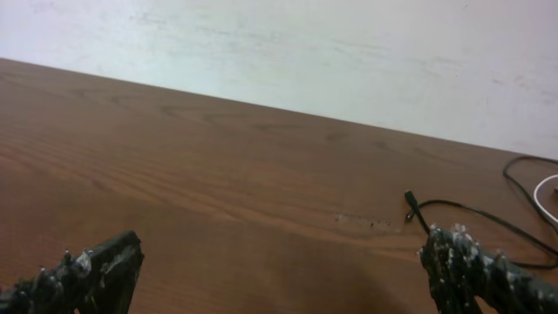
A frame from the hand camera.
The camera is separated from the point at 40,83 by 60.2 cm.
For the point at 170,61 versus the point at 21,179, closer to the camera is the point at 21,179.
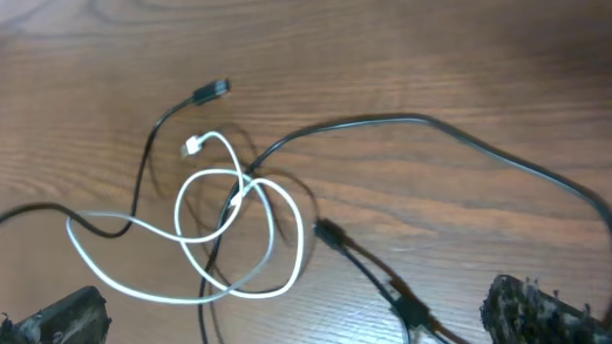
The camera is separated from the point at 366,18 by 30.9 cm.
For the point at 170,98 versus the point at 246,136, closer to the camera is the point at 246,136.
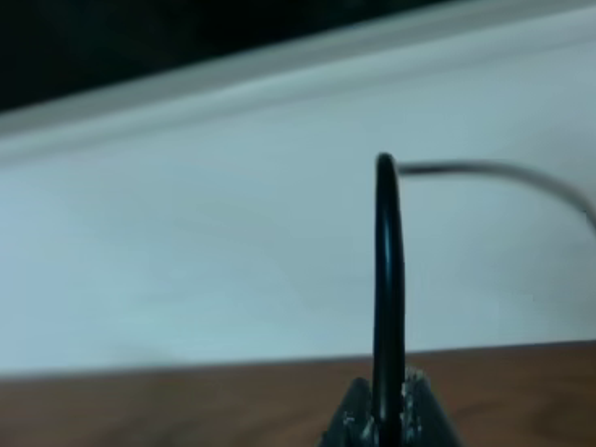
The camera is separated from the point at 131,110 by 45.8 cm.
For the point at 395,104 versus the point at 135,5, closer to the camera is the point at 395,104.
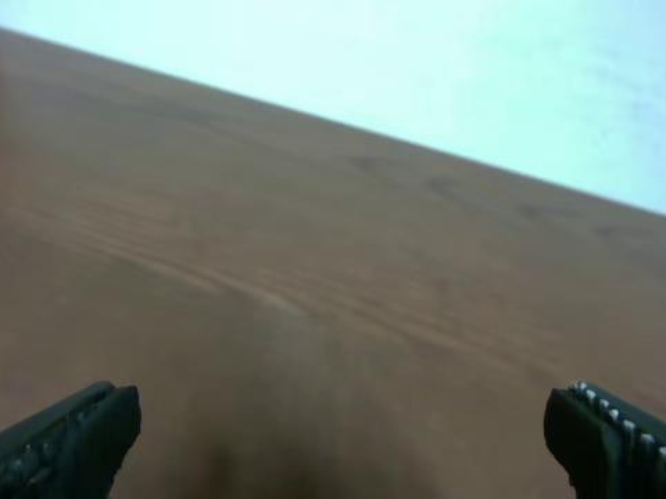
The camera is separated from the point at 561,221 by 50.5 cm.
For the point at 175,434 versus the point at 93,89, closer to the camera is the point at 175,434.
